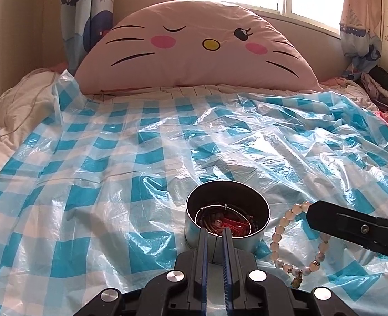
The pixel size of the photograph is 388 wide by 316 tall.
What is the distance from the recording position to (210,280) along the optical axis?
0.194m

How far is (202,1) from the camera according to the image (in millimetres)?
798

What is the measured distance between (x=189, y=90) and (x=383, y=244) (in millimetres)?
833

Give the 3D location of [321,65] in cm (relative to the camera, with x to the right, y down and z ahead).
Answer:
(80.0, -63.1, 110.2)

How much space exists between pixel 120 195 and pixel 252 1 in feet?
4.795

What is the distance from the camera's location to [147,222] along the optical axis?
255mm

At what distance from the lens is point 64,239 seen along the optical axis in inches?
8.93

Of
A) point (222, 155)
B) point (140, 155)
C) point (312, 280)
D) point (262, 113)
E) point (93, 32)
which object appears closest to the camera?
point (312, 280)

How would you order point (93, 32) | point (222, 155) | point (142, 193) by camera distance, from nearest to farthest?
point (142, 193) → point (222, 155) → point (93, 32)

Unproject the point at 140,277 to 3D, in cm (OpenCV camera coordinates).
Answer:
(-5.8, 12.0, 18.9)

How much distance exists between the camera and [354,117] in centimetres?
57.8

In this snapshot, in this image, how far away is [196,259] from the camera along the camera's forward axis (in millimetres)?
88

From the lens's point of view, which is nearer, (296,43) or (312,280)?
(312,280)

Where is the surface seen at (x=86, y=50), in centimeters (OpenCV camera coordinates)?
(-48.0, -48.3, 77.0)

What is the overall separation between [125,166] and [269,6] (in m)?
1.425

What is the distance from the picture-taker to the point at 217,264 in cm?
21.2

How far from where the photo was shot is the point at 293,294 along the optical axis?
6.4 centimetres

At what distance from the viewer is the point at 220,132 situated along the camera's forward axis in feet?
1.738

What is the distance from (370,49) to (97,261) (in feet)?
5.567

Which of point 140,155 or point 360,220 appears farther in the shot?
point 140,155

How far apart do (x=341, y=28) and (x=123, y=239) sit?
1548 millimetres

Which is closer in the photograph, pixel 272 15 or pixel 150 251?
pixel 150 251

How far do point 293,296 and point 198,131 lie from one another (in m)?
0.489
